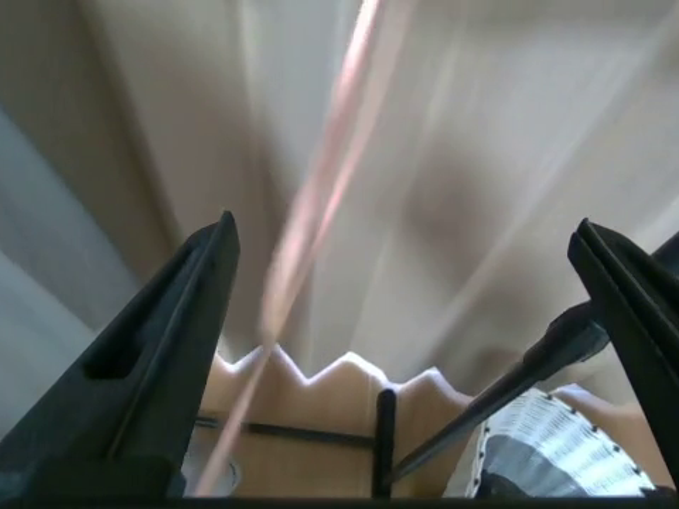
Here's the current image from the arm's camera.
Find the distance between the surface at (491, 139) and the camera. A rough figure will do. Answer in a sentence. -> The estimated depth of the surface at (491, 139) from the camera is 54 cm.
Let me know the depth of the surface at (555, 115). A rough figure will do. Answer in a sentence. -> The surface at (555, 115) appears at a camera distance of 50 cm.
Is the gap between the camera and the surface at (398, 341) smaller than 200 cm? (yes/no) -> yes
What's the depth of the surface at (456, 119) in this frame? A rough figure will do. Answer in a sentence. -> The surface at (456, 119) appears at a camera distance of 53 cm.
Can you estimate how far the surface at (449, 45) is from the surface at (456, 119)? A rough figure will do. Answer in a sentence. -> The vector from the surface at (456, 119) to the surface at (449, 45) has a length of 9 cm.
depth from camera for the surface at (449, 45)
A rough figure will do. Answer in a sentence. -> Measured from the camera, the surface at (449, 45) is 45 cm away.
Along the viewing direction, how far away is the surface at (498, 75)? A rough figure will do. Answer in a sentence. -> The surface at (498, 75) appears at a camera distance of 47 cm.
